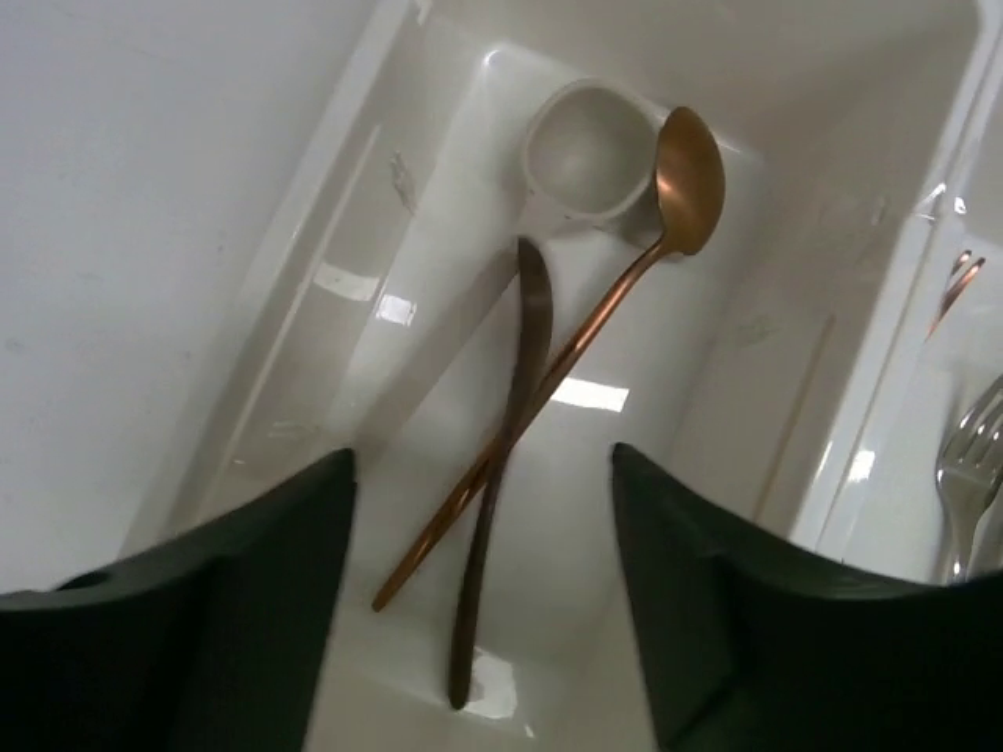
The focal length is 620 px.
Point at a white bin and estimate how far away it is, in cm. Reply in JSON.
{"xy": [740, 361], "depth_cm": 21.0}
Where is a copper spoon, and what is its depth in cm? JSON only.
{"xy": [687, 160], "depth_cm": 20.4}
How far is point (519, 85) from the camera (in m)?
0.232
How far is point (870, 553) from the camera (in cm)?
23.3
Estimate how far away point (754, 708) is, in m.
0.066
